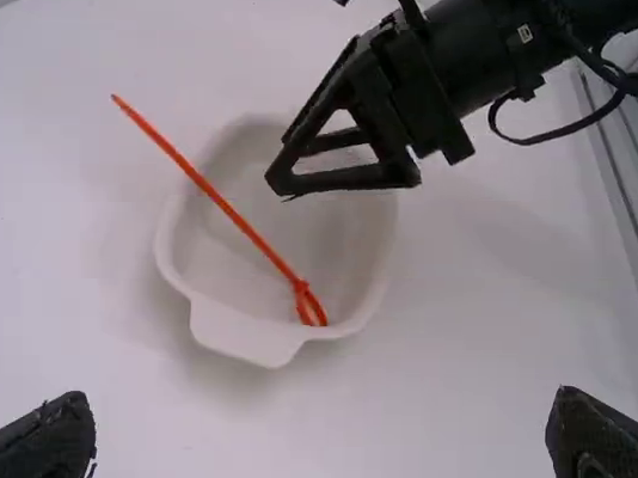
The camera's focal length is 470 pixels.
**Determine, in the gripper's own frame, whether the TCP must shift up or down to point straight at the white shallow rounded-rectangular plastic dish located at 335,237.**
Down

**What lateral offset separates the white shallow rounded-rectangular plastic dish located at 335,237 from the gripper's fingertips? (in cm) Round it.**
Right 1 centimeter

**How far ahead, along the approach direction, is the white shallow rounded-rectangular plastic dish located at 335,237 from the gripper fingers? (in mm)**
Approx. 262 millimeters

